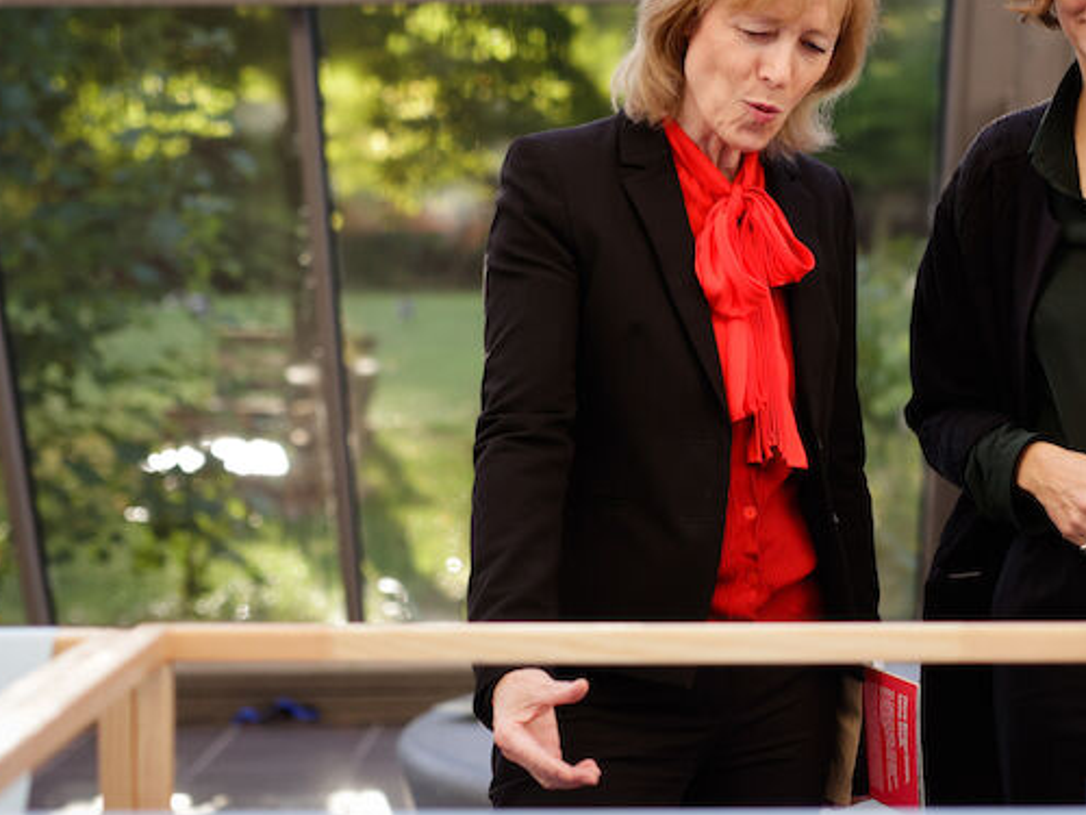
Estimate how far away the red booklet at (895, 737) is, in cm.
168.2
